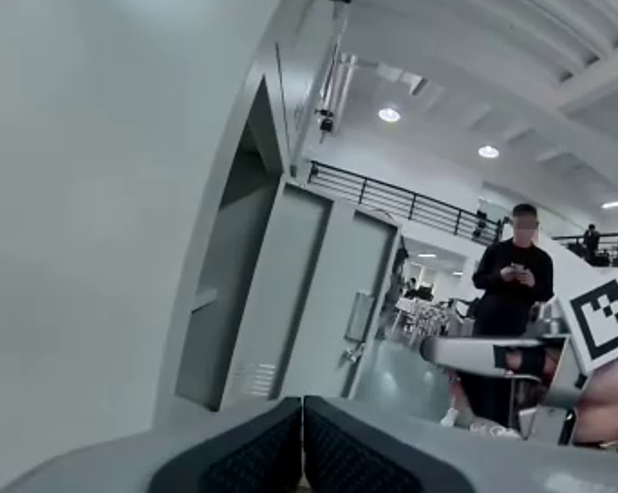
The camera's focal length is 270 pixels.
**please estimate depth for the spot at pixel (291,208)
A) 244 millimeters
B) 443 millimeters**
B

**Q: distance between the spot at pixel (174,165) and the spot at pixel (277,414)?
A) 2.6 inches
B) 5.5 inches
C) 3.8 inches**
B

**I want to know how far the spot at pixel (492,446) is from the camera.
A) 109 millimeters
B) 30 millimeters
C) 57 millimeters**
C

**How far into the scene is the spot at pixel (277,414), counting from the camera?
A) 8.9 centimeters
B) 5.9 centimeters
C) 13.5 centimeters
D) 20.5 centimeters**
A

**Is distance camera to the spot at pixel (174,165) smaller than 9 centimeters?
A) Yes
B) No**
B

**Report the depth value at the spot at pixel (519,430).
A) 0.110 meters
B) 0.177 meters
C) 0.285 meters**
B

